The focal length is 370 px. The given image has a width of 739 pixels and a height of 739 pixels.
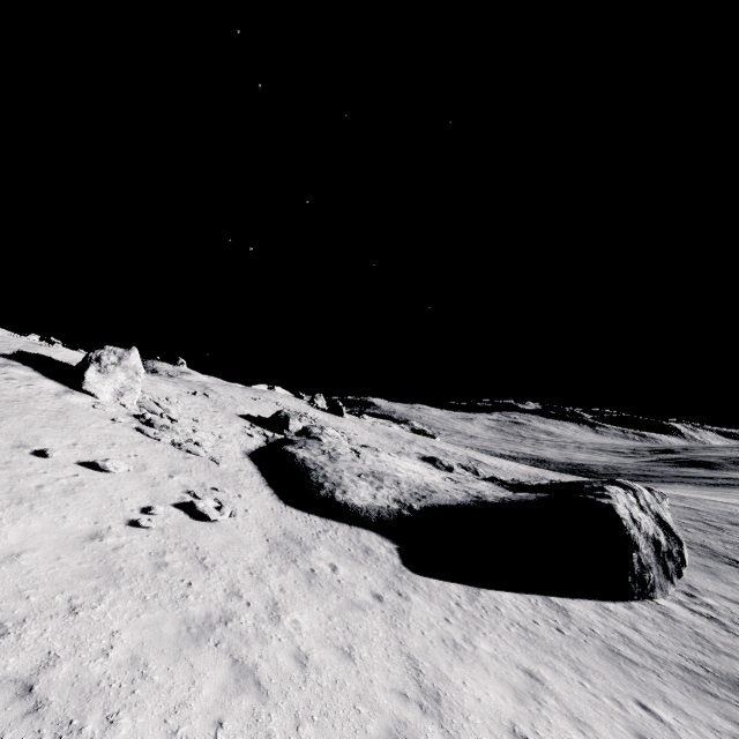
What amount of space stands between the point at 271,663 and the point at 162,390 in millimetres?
24812

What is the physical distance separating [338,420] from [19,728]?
5236 centimetres

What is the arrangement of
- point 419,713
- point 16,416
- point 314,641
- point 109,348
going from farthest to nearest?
point 109,348 → point 16,416 → point 314,641 → point 419,713

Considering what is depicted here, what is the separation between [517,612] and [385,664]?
756cm

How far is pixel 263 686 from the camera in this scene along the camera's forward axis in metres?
6.18

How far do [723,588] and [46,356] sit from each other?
4167 centimetres

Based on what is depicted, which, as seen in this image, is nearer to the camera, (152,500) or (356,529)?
(152,500)

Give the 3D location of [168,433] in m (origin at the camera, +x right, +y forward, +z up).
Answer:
(-10.34, 18.95, -3.29)

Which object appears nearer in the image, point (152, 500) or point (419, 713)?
point (419, 713)

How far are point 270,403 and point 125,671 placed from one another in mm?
43491

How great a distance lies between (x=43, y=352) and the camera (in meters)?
22.8

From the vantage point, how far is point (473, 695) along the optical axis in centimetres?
757

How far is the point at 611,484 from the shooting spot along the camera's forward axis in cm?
2208

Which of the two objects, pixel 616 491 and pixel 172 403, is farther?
pixel 172 403

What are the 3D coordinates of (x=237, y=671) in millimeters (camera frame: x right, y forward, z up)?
(-2268, 6340, -5181)

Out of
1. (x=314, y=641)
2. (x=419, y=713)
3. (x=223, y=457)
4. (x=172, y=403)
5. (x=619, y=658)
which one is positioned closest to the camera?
(x=419, y=713)

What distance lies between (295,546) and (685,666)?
13144mm

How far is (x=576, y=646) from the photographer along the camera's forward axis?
11461 millimetres

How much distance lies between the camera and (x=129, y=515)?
10.8 meters

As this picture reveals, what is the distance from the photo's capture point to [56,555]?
8.00 metres

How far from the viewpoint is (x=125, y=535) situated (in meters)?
9.79

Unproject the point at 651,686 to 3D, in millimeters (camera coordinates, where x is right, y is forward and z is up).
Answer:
(7712, 10094, -8659)

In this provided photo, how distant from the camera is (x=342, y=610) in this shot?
9.45m
